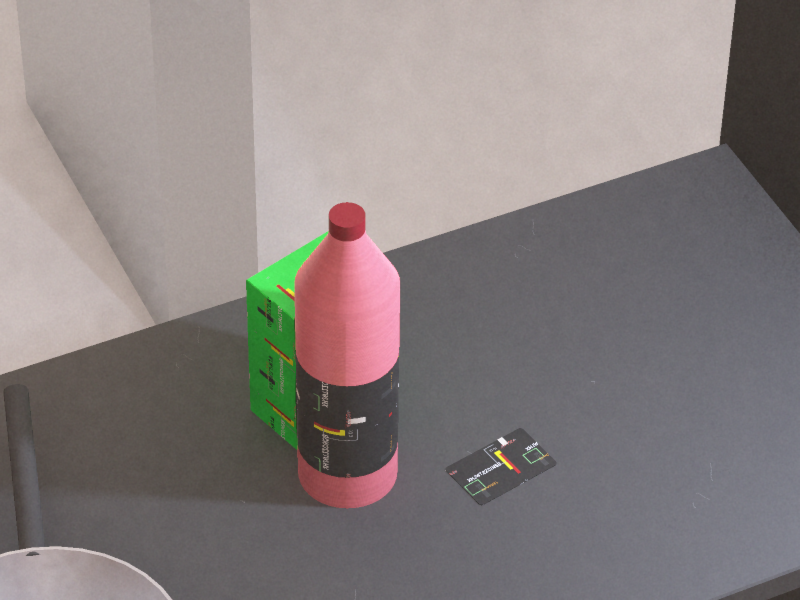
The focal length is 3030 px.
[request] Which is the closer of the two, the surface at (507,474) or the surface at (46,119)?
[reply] the surface at (507,474)
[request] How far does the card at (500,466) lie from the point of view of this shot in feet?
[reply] approximately 8.8ft
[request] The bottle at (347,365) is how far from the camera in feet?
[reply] approximately 8.3ft
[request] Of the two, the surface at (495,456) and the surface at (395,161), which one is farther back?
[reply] the surface at (395,161)
